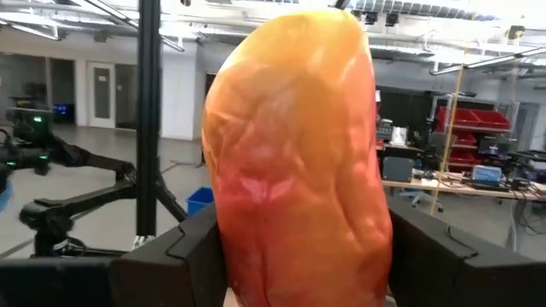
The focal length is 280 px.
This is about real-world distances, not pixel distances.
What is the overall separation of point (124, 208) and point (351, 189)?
142.48 inches

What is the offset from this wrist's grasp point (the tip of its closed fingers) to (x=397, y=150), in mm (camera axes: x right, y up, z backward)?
(1005, 60, -2131)

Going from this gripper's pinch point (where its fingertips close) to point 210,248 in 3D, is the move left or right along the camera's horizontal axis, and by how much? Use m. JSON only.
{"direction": "left", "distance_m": 0.027}

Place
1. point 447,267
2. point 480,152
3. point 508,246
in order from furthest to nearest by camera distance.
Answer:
1. point 480,152
2. point 508,246
3. point 447,267

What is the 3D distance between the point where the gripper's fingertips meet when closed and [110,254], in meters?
0.757

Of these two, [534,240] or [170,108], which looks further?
[170,108]

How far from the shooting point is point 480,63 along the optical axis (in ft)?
15.108

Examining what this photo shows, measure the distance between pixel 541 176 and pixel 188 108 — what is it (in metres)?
5.124

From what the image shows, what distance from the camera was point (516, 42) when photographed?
4.123m

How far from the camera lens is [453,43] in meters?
4.229

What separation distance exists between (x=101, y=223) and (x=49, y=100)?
11.812 ft

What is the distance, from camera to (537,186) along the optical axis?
2.439m

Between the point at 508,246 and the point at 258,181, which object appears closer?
the point at 258,181

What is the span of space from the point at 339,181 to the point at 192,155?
540.0 centimetres

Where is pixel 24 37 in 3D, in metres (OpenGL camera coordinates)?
(-4.356, 2.056, -4.760)

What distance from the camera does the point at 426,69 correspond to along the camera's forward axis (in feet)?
16.189

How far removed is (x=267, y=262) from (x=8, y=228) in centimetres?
341.6

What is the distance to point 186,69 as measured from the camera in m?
5.120

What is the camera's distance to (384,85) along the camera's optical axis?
499.8 cm

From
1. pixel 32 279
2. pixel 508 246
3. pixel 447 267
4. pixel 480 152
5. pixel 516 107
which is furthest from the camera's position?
pixel 516 107

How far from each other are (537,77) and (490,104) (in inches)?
33.13

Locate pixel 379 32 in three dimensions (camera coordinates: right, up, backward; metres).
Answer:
(1.594, 1.854, -4.127)

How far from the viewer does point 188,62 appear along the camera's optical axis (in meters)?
5.104

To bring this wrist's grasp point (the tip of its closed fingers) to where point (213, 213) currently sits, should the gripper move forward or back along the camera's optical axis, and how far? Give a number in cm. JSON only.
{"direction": "back", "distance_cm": 2.7}

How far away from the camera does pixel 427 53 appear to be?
4684mm

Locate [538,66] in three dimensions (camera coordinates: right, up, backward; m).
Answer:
(4.409, 1.489, -4.535)

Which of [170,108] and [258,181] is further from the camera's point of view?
[170,108]
